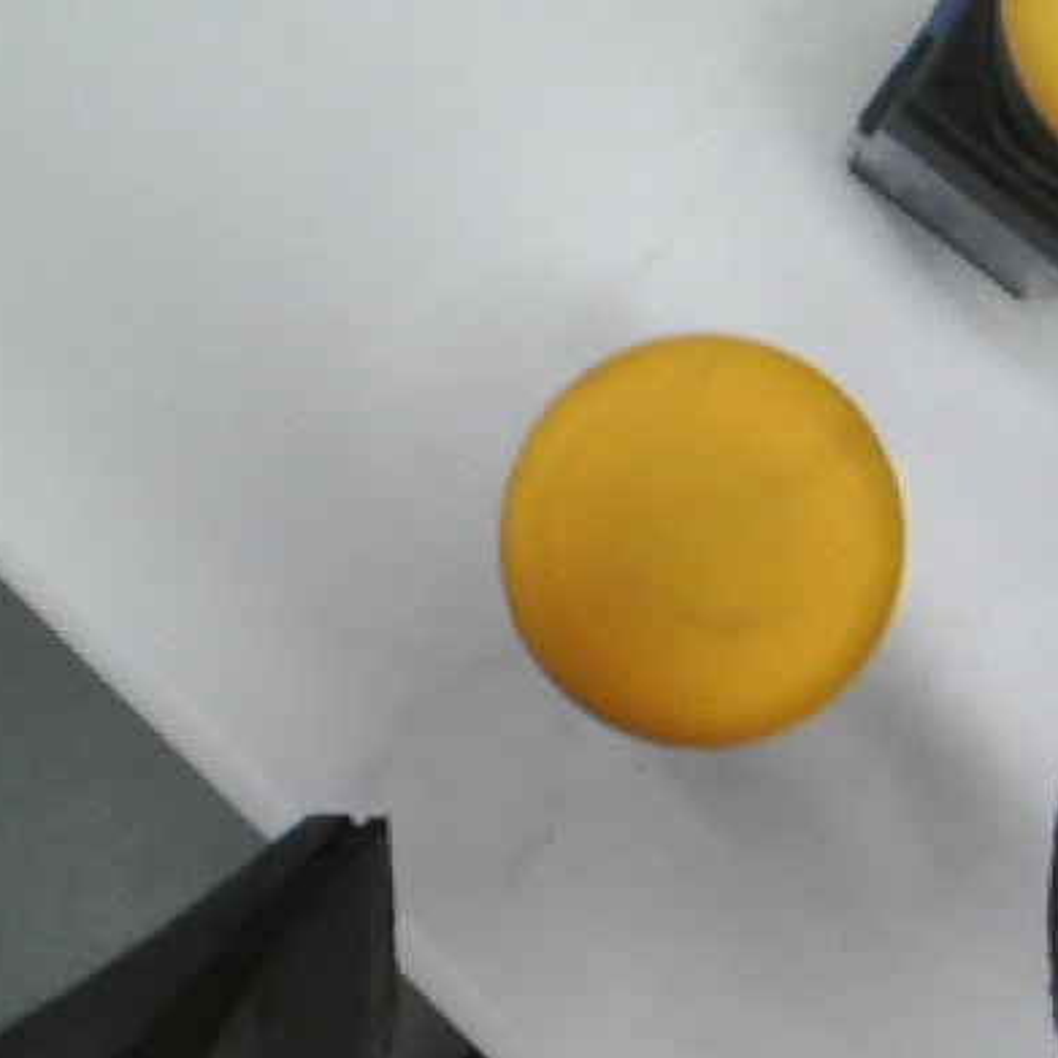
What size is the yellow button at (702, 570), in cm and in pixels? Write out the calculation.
Actual span ≈ 3.8 cm
Endpoints: (702, 336), (702, 742)
Span in the image = 742 - 336 = 406 px
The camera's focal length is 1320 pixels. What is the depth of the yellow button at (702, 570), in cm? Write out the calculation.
Depth = focal length × actual span / span in the image = 1320 × 3.8 / 406 = 12.4 cm
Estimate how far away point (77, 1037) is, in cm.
7.7
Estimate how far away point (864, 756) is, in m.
0.202
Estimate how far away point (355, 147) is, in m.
0.189
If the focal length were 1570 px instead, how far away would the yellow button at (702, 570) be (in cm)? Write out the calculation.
Depth = focal length × actual span / span in the image = 1570 × 3.8 / 406 = 14.7 cm
